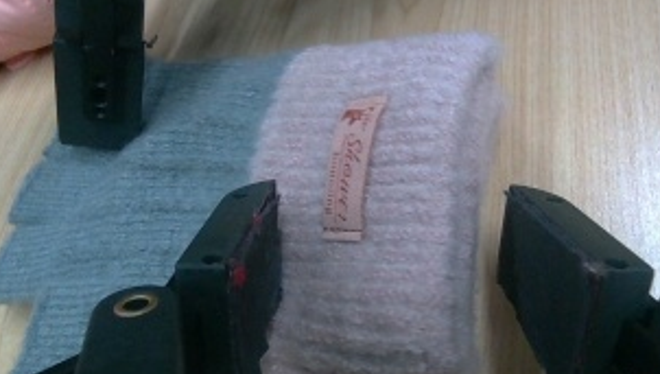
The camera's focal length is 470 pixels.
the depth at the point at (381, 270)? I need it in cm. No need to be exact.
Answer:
Somewhere near 9 centimeters.
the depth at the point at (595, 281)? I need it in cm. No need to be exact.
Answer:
Somewhere near 6 centimeters.
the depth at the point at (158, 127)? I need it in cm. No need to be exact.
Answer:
Somewhere near 15 centimeters.
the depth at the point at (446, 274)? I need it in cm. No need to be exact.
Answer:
Somewhere near 9 centimeters.
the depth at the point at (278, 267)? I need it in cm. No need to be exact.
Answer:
Somewhere near 10 centimeters.
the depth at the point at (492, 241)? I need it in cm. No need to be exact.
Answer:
Somewhere near 10 centimeters.
